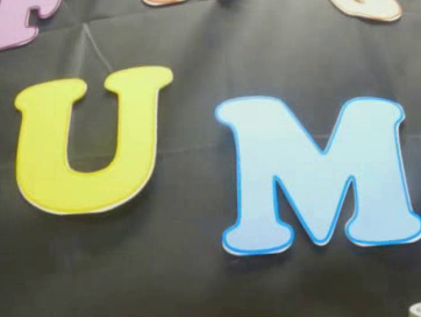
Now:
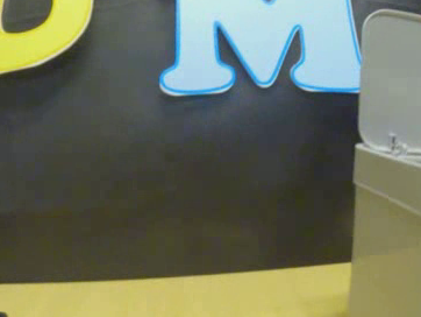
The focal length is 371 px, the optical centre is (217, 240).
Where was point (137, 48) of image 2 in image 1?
[199, 199]
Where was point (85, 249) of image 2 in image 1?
out of view
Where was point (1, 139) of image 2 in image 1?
[66, 277]
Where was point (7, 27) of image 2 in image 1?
[73, 163]
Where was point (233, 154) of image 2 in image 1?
[290, 305]
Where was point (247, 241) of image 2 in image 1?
out of view
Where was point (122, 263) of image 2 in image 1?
out of view
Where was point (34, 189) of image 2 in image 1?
out of view
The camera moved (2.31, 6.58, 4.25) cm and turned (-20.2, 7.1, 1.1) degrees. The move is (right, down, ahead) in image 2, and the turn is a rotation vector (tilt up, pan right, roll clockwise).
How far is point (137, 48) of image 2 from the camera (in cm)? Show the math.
In image 1: (199, 199)
Lens distortion: too large to triangulate
Depth by eye ≈ 55.1 cm
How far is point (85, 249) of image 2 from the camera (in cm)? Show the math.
In image 1: out of view, so can't triangulate
Depth by eye ≈ 68.8 cm
